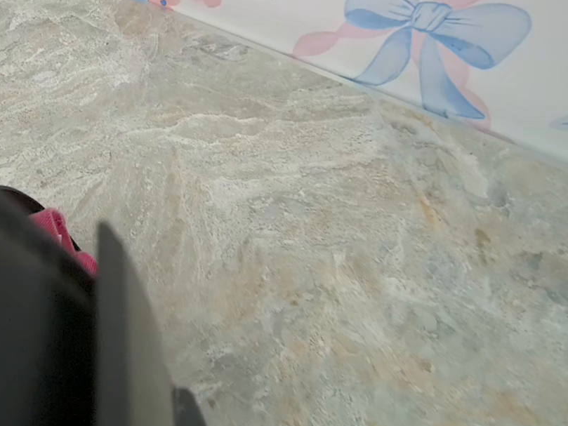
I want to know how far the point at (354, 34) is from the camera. ~50.6 cm
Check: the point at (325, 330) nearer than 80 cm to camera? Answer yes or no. yes
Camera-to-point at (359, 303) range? ~40.7 cm
